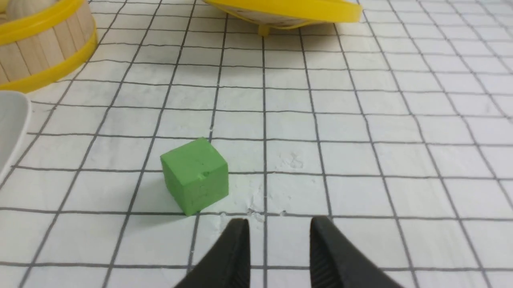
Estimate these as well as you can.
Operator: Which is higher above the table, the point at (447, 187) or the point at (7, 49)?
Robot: It's the point at (7, 49).
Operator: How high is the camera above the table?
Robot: It's 21.6 centimeters up.
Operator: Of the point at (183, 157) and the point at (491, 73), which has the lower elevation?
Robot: The point at (491, 73) is lower.
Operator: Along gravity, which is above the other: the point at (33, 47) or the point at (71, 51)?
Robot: It's the point at (33, 47).
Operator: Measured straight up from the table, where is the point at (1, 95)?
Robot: It's 2.5 centimeters up.
